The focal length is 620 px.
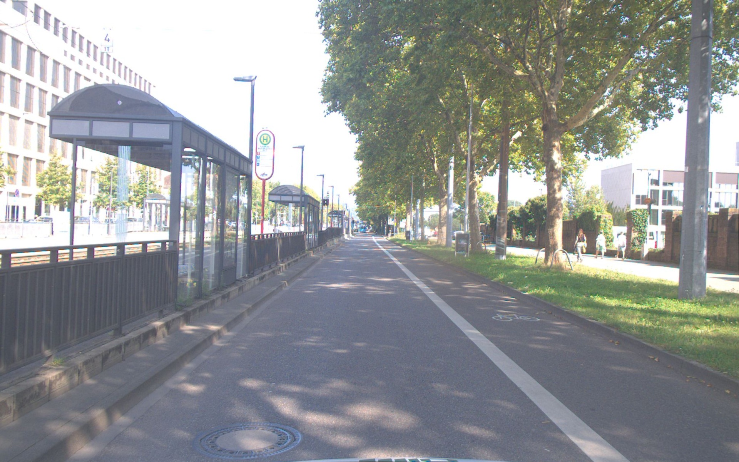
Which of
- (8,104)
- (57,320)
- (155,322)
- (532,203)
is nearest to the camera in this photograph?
(57,320)

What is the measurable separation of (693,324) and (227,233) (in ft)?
26.6

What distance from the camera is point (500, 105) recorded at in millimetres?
28474

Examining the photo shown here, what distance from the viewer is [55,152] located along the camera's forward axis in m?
72.4

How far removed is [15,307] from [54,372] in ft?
2.47

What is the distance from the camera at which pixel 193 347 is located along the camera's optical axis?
719 centimetres

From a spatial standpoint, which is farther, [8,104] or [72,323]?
[8,104]

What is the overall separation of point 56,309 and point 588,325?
7.61 m

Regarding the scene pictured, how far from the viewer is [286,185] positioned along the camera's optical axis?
29.2 m

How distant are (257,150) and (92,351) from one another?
12597 millimetres

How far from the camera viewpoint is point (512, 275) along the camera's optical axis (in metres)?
17.9

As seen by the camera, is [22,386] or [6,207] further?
[6,207]

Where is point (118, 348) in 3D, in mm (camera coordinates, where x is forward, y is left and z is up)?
(6118, 2529, -1135)

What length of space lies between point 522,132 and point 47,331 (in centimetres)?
3267

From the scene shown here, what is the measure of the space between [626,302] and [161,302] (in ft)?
29.0

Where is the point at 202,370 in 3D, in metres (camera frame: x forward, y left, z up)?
(6.64, 1.85, -1.46)

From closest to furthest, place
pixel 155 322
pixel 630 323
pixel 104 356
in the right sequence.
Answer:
pixel 104 356, pixel 155 322, pixel 630 323

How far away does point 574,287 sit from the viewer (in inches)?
597

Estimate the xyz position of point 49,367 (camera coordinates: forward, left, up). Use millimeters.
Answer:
(5080, 2669, -1094)

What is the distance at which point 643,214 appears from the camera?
3578cm

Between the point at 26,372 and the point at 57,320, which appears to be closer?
the point at 26,372

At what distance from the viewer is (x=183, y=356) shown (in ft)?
22.1

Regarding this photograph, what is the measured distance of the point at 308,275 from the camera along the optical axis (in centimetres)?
2035
